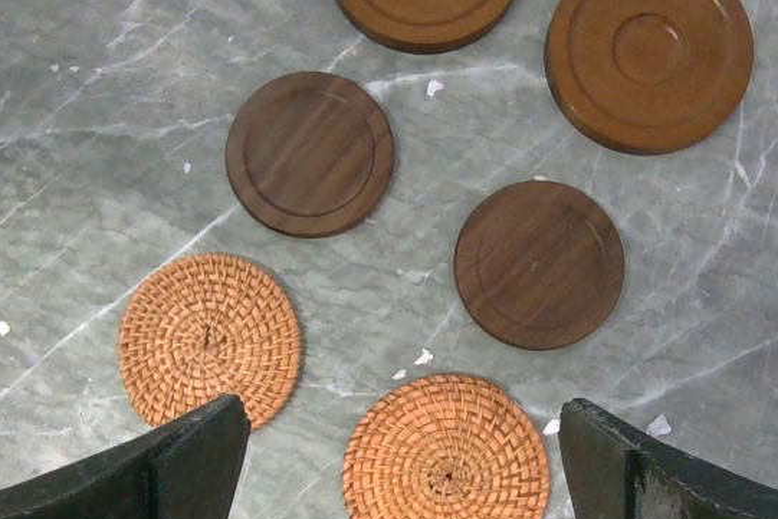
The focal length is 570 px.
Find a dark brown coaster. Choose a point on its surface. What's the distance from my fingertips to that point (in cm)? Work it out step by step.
Where the fingertips would meet: at (411, 403), depth ≈ 14.9 cm
Dark brown coaster: at (312, 138), depth ≈ 30.0 cm
Ahead = object depth - fingertip depth = 30.0 - 14.9 = 15.1 cm
Right of the fingertips ≈ -5.6 cm
Down from the fingertips ≈ -12.4 cm
Total distance = √(ahead² + right² + down²) = √(15.1² + (-5.6)² + (-12.4)²) = 20.3 cm
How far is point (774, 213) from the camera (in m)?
0.305
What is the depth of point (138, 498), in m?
0.094
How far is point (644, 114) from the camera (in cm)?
29.9
